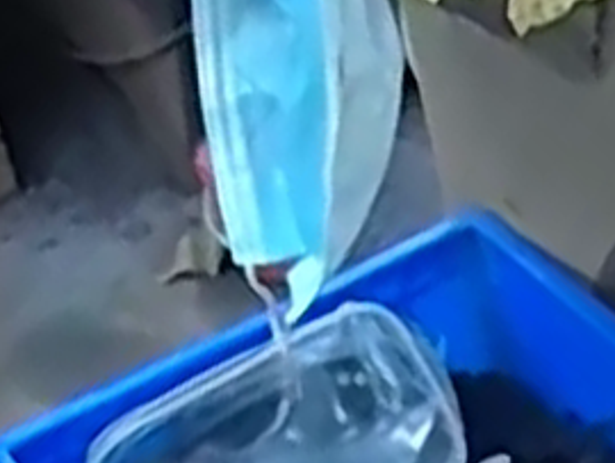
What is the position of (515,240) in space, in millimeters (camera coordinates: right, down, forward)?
(111, 5, 863)

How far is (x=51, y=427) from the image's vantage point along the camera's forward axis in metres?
0.824

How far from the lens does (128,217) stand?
2253mm

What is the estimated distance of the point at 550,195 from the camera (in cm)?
83.5

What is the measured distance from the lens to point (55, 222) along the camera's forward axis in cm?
223.5

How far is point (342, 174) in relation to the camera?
0.595 m

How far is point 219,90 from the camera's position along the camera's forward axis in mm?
653

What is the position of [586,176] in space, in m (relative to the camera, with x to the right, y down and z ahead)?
(0.138, -0.027, 0.800)

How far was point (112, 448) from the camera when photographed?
0.820m

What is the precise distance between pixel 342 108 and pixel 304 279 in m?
0.074

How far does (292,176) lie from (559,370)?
0.987ft

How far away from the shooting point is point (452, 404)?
2.745 feet

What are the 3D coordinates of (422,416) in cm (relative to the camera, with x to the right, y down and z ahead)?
(5.9, 9.5, 82.8)

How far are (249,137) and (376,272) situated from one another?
0.247 meters

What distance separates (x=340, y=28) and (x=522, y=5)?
0.232ft

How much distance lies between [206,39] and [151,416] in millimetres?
252

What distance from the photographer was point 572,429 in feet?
2.787
